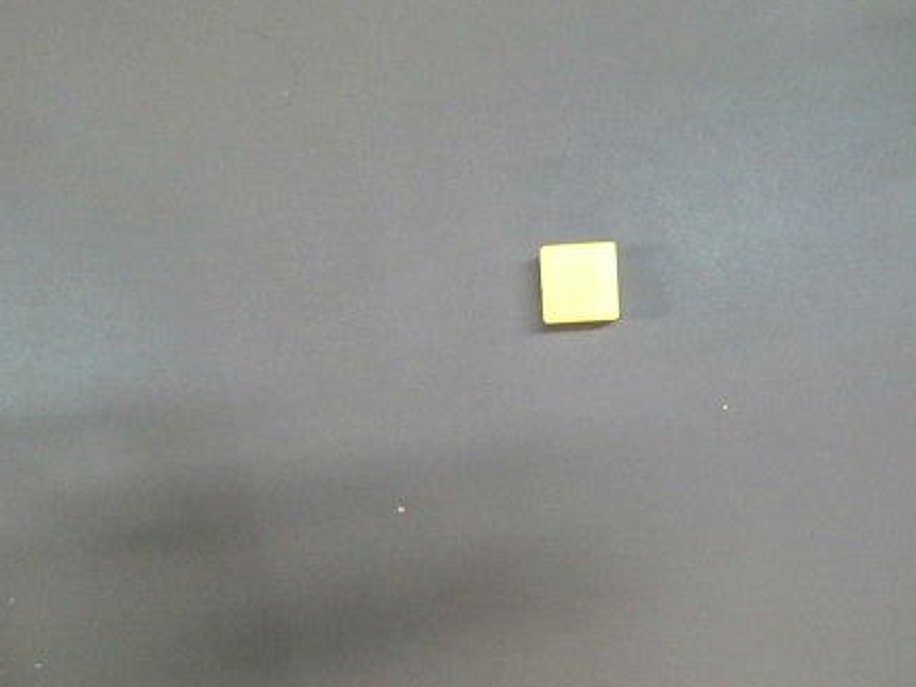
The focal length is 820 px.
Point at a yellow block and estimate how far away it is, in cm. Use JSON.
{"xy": [582, 291], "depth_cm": 53.5}
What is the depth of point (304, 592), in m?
0.618
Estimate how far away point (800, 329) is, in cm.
57.8
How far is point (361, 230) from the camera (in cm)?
57.4
